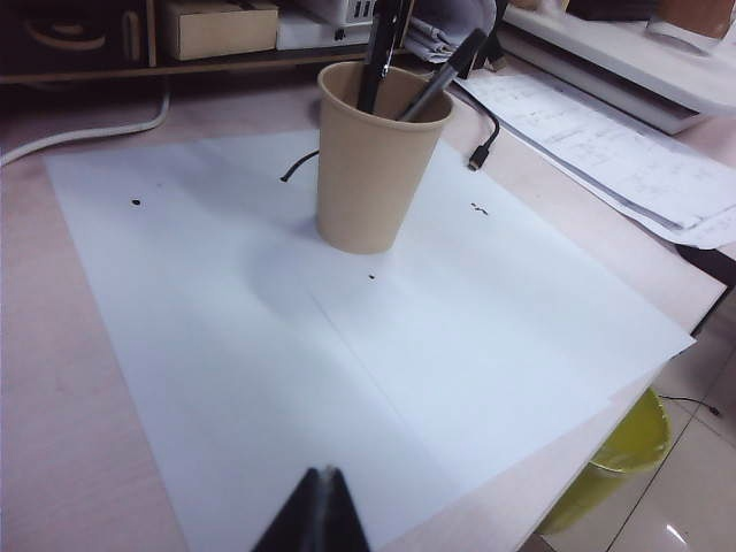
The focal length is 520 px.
The cup at (375, 156): lateral and vertical shift needed to align the TCP?
Right 6 millimetres, up 3 millimetres
Advance the TCP 110 millimetres along its approach direction: would it remain short of the cup at (375, 156)? Answer yes or no.
Yes
